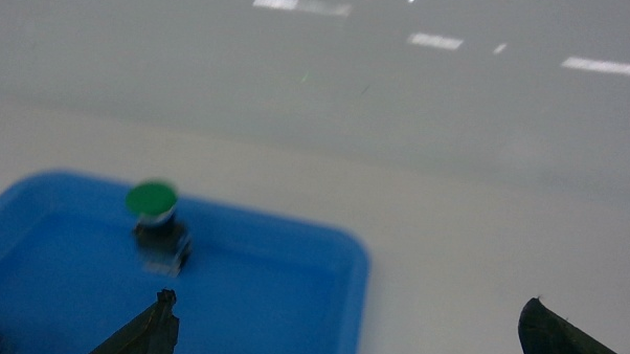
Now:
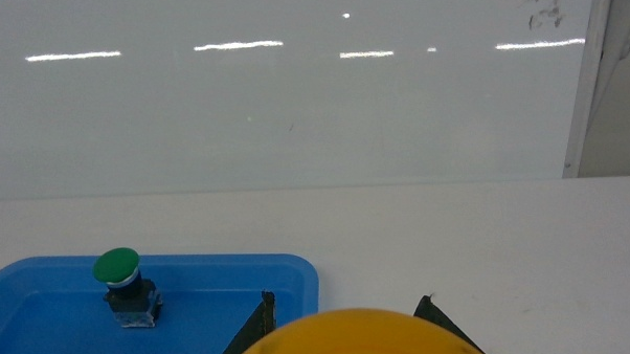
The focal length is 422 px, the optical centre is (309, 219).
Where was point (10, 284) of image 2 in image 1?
[34, 194]
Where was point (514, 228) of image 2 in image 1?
[596, 255]
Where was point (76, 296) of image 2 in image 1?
[100, 223]
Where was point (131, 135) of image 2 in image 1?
[189, 61]
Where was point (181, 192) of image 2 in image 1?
[230, 135]
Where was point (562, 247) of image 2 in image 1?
out of view
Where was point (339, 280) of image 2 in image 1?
[389, 269]
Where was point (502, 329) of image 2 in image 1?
out of view
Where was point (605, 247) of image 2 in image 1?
out of view
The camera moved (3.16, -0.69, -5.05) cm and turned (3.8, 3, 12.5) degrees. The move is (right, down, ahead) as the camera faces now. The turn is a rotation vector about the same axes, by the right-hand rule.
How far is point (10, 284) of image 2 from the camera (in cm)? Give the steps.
In image 1: (34, 194)
Lens distortion: small
Corrected for the turn = (34, 194) rotated by (-3.8, -3, -12.5) degrees = (5, 286)
Disparity in x = 5 − 10 = -5 px, too small to triangulate
Depth ≈ 41.1 cm
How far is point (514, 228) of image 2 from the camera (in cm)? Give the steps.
In image 1: (596, 255)
Lens distortion: small
Corrected for the turn = (596, 255) rotated by (-3.8, -3, -12.5) degrees = (570, 223)
Disparity in x = 570 − 514 = 56 px
Pixels from centre = 570 − 309 = 261 px
Depth = (focal length × move right − pixels from centre × move ahead) ÷ disparity = (422 × 3.16 − 261 × (-5.05)) ÷ 56 = (1333.52 − (-1318.05)) ÷ 56 = 2651.57 ÷ 56 = 47.3 cm
